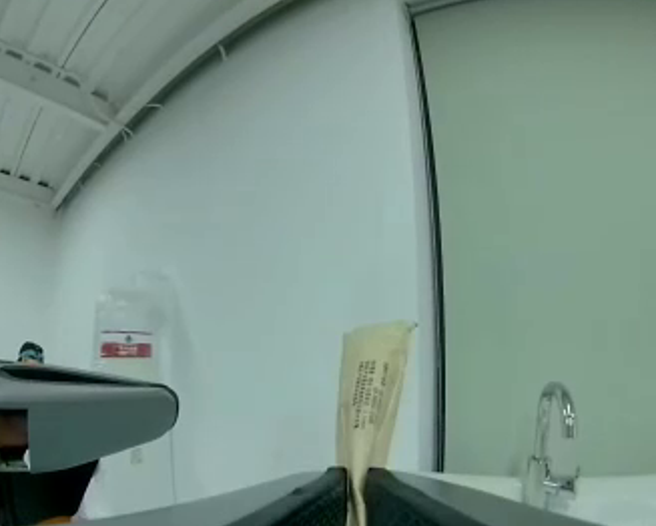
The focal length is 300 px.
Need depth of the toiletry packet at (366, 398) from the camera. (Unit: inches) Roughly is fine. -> Roughly 4 inches.
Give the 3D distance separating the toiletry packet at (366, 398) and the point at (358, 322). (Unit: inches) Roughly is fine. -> Best guess: 25 inches.
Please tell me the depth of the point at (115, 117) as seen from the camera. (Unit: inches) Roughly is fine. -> The point at (115, 117) sits about 77 inches away.
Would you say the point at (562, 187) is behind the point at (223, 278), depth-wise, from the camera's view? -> no
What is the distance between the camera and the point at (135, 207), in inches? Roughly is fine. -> Estimated at 67 inches.
